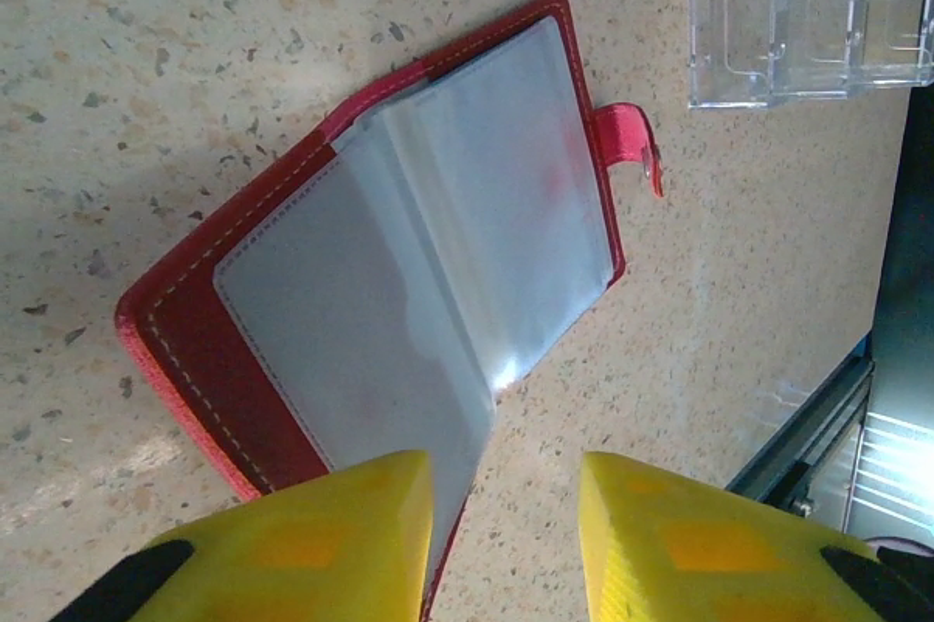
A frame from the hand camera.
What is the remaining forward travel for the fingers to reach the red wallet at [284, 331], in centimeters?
About 2.2 cm along the axis.
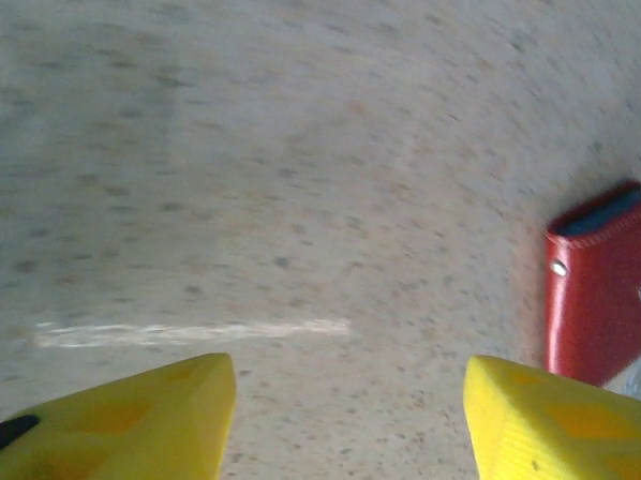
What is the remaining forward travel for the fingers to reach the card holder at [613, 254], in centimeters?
About 9.5 cm along the axis.
